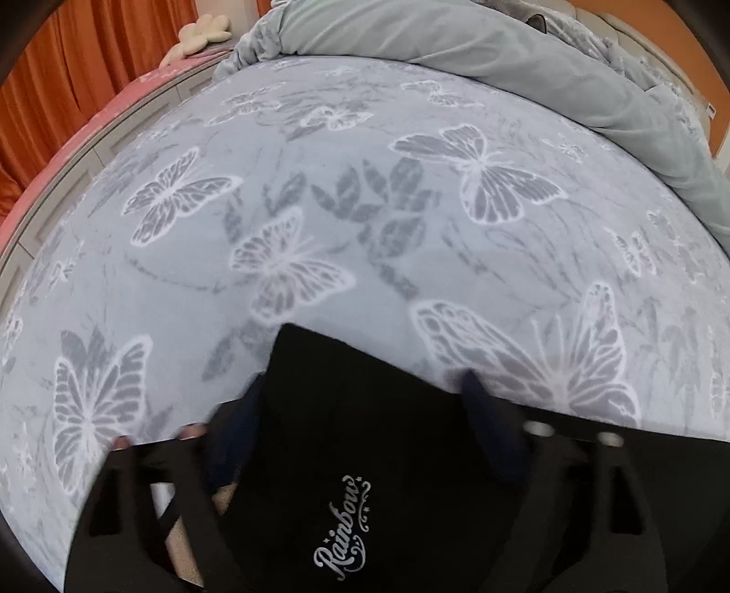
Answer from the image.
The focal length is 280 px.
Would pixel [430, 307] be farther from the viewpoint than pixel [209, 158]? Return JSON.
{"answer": false}
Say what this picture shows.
It shows a wide-angle, close-up view of a gripper at a piece of black fabric on what looks like a bed.
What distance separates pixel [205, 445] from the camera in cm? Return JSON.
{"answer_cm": 6.5}
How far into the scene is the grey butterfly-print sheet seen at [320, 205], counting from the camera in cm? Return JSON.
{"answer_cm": 17.6}
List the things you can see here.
Black fabric, a patterned grey sheet, a rolled-up pale cover, orange curtains, a cream-coloured soft item and dark gripper jaws.
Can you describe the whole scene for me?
A black cloth with white lettering is held near the camera, over a surface covered in pale grey fabric printed with butterflies and leaves. A bunched-up, plain pale cover lies along the far side. Orange curtains hang at the upper left, with a small cream-coloured plush-like item near them.
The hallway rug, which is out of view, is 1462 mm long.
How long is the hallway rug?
1462 mm
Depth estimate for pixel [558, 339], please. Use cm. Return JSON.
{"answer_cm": 12.7}
